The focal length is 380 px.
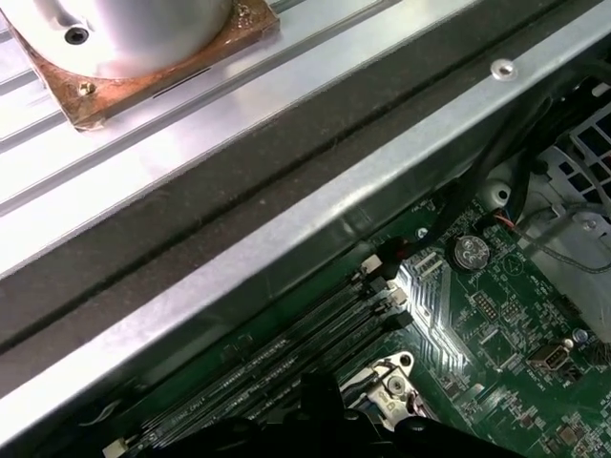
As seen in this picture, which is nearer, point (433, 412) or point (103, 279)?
point (103, 279)

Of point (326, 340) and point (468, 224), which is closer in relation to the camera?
point (326, 340)

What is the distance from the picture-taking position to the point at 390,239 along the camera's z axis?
0.210 metres

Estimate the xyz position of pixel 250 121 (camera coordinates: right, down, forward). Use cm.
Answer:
(-3.7, -7.5, 25.2)

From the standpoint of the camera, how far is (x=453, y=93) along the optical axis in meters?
0.065

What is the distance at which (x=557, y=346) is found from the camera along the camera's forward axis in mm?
193

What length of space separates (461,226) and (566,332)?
8.0 cm

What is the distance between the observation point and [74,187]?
0.754 feet

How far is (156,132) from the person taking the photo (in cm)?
24.4

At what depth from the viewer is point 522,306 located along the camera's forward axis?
0.684 feet

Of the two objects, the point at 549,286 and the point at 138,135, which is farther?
the point at 138,135

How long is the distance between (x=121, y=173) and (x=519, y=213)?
253mm

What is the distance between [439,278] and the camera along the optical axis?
0.210 metres

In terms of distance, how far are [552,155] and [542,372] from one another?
0.135 m

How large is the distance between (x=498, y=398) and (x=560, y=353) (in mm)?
39

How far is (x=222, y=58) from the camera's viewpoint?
263mm

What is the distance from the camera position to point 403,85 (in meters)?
0.062

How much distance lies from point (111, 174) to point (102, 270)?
0.210 metres

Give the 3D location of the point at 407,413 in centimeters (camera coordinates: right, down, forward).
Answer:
(4.9, 8.7, 18.2)

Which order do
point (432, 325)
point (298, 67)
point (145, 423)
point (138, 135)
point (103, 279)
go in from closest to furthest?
point (103, 279) → point (145, 423) → point (432, 325) → point (138, 135) → point (298, 67)

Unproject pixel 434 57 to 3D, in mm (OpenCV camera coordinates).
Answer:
(22, -30, 64)

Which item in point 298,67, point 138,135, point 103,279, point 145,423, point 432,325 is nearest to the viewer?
point 103,279

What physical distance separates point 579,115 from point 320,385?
224 mm
